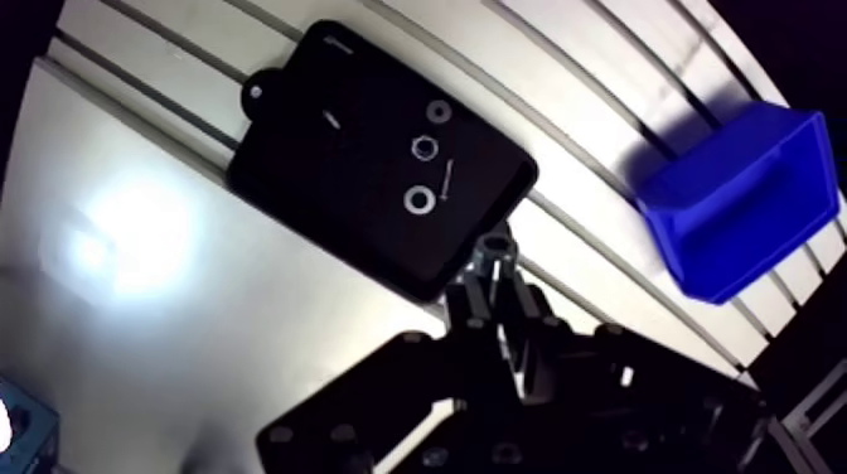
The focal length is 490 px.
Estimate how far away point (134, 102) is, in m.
0.347
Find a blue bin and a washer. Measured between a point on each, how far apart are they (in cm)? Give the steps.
Blue bin: at (737, 202), depth ≈ 36.6 cm
Washer: at (416, 197), depth ≈ 37.2 cm
Offset across the image ≈ 29.6 cm
Depth offset = 37.2 − 36.6 = 0.6 cm
Total distance = √(offset across the image² + depth offset²) = √(29.6² + 0.6²) = 29.6 cm
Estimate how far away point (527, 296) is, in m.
0.154
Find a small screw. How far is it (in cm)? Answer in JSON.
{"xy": [330, 119], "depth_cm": 34.3}
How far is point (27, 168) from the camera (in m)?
0.356
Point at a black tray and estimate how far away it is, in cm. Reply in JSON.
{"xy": [316, 170], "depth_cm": 36.3}
